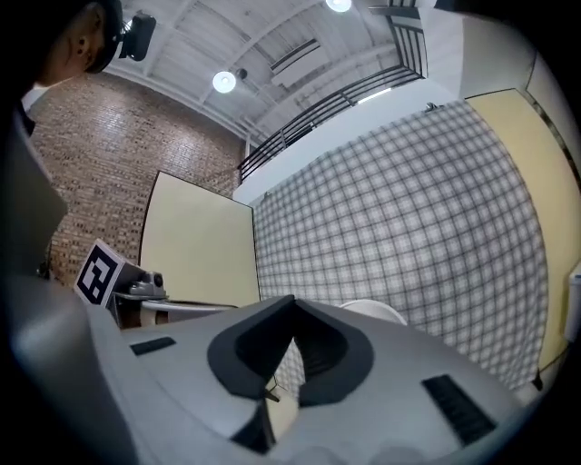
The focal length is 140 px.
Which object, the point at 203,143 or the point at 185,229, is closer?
the point at 185,229

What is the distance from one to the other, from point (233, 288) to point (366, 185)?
1.10 m

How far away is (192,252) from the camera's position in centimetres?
77.6

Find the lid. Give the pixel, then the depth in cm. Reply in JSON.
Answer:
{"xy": [380, 311], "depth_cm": 35.6}

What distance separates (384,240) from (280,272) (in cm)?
69.6

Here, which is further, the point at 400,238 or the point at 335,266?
the point at 335,266

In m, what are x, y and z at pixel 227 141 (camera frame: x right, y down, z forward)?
(-1.654, -2.338, 3.031)

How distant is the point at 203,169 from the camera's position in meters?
2.39

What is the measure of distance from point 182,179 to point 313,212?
3.145 ft

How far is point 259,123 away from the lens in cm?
317.7

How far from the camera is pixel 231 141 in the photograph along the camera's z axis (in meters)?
3.14

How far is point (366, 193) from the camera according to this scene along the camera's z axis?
0.61m

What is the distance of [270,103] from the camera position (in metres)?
2.71

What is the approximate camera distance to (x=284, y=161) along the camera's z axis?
1854mm

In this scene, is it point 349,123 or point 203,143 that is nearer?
point 349,123

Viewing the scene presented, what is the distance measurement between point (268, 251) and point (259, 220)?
0.31m

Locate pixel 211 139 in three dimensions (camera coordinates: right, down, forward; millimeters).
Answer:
(-1883, -2183, 2661)

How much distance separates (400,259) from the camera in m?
0.48
